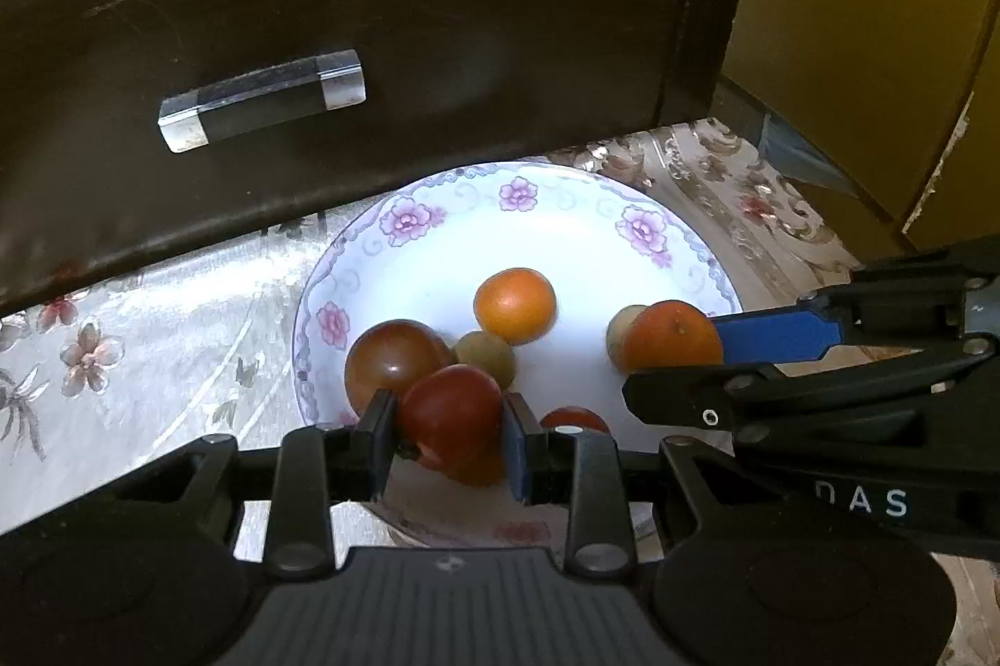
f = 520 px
Q: will need to grip the small red tomato located at (449,413), how wide is it
Measure in cm. A rough figure will do.
A: 3cm
Q: Is it the white floral plate or the small red tomato located at (449,413) that's closer to the camera?
A: The small red tomato
